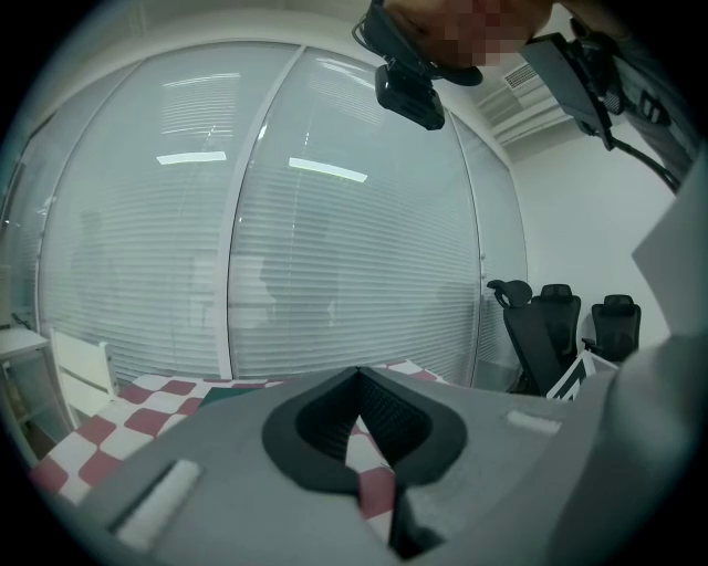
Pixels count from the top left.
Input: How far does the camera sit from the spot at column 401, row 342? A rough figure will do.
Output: 55 cm
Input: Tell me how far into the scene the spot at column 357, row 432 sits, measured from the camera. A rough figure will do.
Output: 22 cm
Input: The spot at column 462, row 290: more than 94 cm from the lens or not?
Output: No
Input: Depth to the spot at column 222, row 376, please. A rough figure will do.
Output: 33 cm
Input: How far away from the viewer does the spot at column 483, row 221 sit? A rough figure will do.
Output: 78 cm
